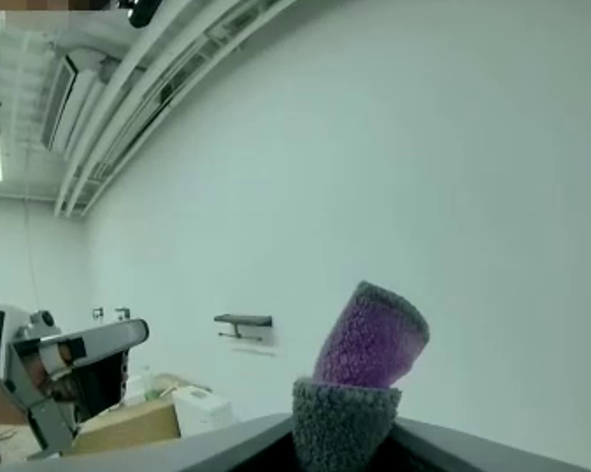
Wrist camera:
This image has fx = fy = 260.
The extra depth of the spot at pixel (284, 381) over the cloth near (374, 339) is 98.5 centimeters.
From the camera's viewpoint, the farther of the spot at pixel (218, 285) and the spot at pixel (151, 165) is the spot at pixel (151, 165).
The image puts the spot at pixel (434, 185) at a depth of 79.3 centimeters.
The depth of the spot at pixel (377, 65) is 98.6 centimeters.
